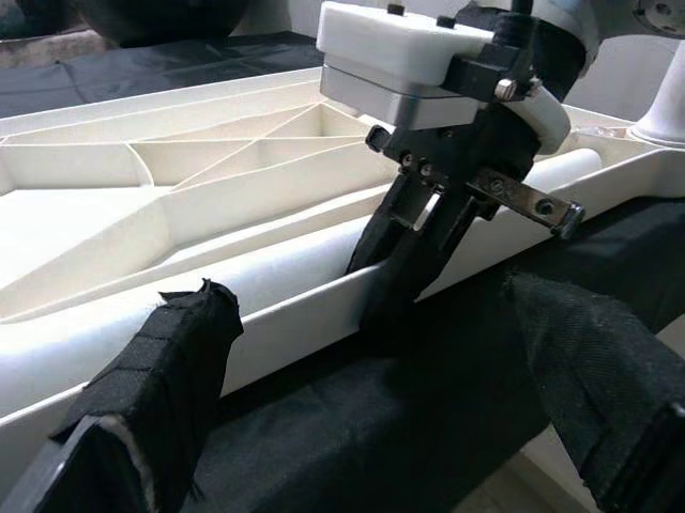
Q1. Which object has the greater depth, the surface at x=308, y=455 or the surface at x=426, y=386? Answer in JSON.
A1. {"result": "surface at x=426, y=386"}

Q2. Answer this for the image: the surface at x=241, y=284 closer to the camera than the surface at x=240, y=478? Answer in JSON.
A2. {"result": false}

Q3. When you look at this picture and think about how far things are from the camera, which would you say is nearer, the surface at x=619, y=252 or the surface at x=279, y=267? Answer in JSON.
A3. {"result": "surface at x=279, y=267"}

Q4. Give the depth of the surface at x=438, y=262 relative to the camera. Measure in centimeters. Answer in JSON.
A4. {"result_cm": 19.1}

